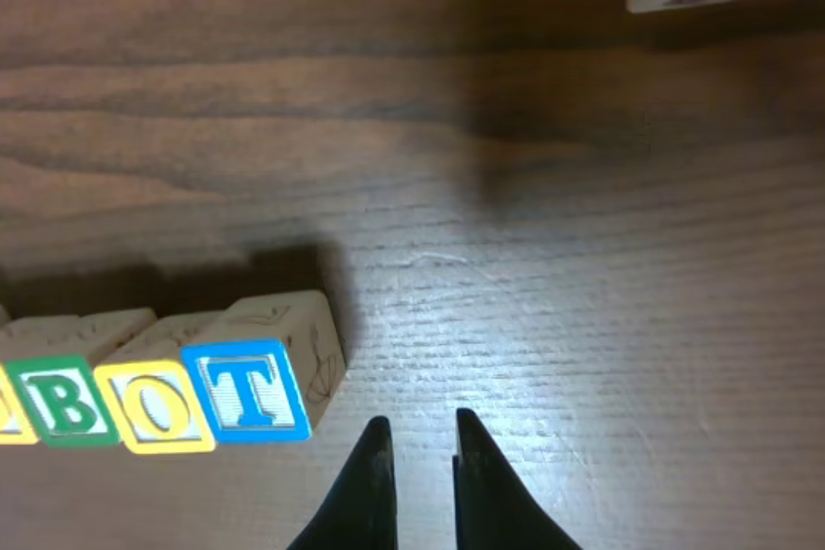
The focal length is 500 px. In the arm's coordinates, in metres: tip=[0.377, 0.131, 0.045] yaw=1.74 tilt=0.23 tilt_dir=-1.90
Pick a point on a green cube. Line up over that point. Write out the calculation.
Green cube: pixel (52, 381)
Where the gripper would land: (446, 336)
Error right in the image ≈ -0.108 m
Error up in the image ≈ -0.011 m
Image right, in the arm's axes = (cos(yaw), sin(yaw)) = (cos(1.74), sin(1.74)) = (-0.168, 0.986)
Image up, in the arm's axes = (-sin(yaw), cos(yaw)) = (-0.986, -0.168)
Move = error right × image right + error up × image up = -0.108 × (-0.168, 0.986) + (-0.011) × (-0.986, -0.168) = (0.029, -0.105) m
Goal = tip + move = (0.377, 0.131) + (0.029, -0.105) = (0.406, 0.026) m
Distance to move = √(0.029² + (-0.105)²) = 0.109 m
Lined up to begin with (within 0.02 m)? 0.109 ≥ 0.02, so no
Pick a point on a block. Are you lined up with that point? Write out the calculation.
Block: pixel (263, 359)
Where the gripper would land: (446, 336)
Error right in the image ≈ -0.041 m
Error up in the image ≈ 0.004 m
Image right, in the arm's axes = (cos(yaw), sin(yaw)) = (cos(1.74), sin(1.74)) = (-0.168, 0.986)
Image up, in the arm's axes = (-sin(yaw), cos(yaw)) = (-0.986, -0.168)
Move = error right × image right + error up × image up = -0.041 × (-0.168, 0.986) + 0.004 × (-0.986, -0.168) = (0.003, -0.041) m
Goal = tip + move = (0.377, 0.131) + (0.003, -0.041) = (0.380, 0.090) m
Distance to move = √(0.003² + (-0.041)²) = 0.041 m
Lined up (within 0.02 m)? 0.041 ≥ 0.02, so no
